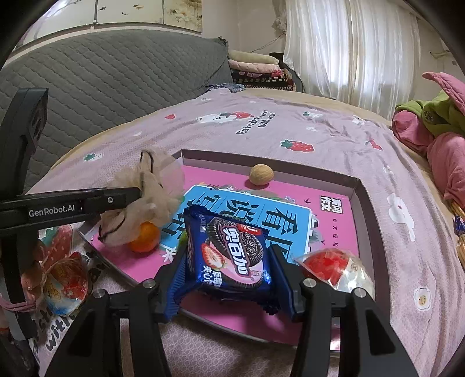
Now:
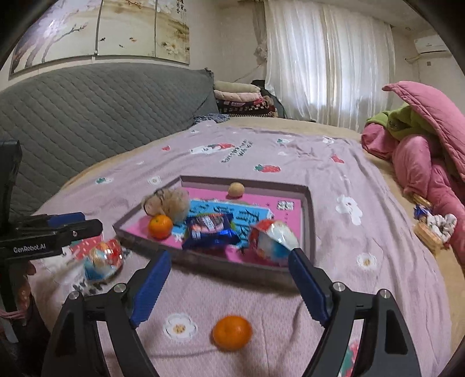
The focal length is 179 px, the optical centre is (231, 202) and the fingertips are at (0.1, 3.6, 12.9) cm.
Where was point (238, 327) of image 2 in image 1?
out of view
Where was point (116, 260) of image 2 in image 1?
[78, 290]
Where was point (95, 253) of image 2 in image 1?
[49, 279]
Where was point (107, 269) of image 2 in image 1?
[67, 303]
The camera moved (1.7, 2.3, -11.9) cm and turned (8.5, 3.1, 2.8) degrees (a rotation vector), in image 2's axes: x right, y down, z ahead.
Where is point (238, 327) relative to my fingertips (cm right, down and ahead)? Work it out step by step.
In image 1: out of view, so can't triangulate
Estimated depth ≈ 13.2 cm
Right of the camera ≈ 0.7 cm
Down from the camera ≈ 11.2 cm
From the fingertips = (right, down, depth) − fingertips = (0.7, 11.2, 13.2) − (0.1, 3.6, 12.9) = (0.6, 7.6, 0.3) cm
Between the fingers? no
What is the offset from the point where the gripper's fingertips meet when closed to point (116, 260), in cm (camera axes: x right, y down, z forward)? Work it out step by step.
In image 1: (78, 290)
Lens distortion: too large to triangulate
Estimated depth ≈ 20.0 cm
Right of the camera ≈ -15.8 cm
Down from the camera ≈ 8.0 cm
From the fingertips = (right, down, depth) − fingertips = (-15.8, 8.0, 20.0) − (0.1, 3.6, 12.9) = (-15.9, 4.4, 7.1) cm
Between the fingers? no
